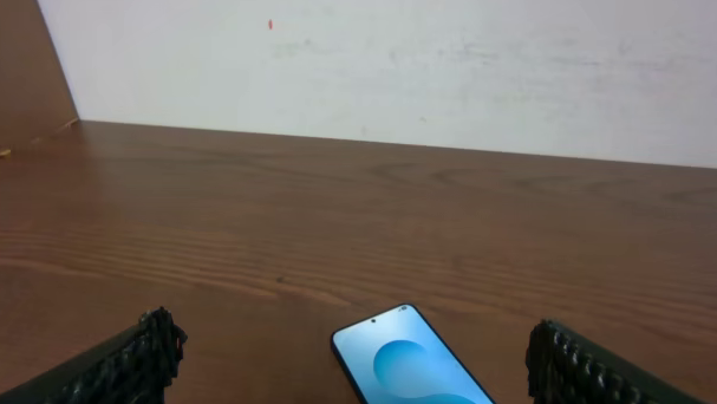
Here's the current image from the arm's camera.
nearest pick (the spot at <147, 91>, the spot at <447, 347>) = The spot at <447, 347>.
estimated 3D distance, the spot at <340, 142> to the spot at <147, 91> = 32.0 cm.
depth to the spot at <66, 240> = 37.4 cm.
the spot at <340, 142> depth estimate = 60.9 cm.
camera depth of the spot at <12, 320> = 29.0 cm.
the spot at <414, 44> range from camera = 53.3 cm.
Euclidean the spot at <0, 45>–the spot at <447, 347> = 67.8 cm.
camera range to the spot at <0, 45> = 51.3 cm.
